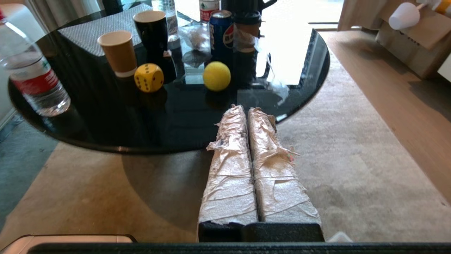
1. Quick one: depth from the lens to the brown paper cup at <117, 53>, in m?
Approximately 0.551 metres
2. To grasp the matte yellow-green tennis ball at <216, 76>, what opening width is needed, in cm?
Approximately 6.4 centimetres
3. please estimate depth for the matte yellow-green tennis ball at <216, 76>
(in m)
Approximately 0.514 metres
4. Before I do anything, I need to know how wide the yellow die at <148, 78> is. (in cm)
Approximately 6.9 centimetres
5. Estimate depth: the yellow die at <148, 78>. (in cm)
Approximately 52.2 centimetres
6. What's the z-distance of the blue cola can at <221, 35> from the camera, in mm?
Approximately 609 millimetres
